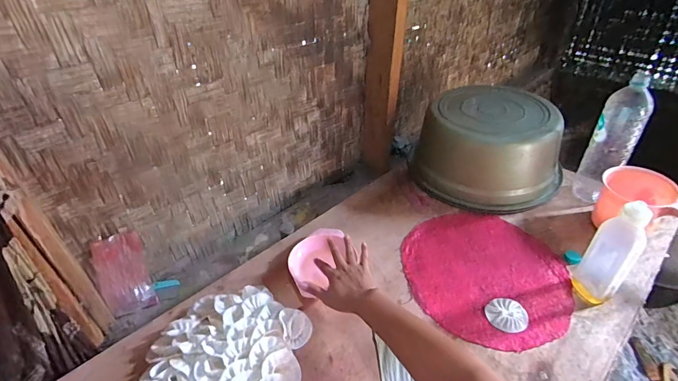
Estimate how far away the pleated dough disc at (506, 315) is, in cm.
69.9
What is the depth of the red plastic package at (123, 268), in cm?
79.2
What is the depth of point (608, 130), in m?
0.829
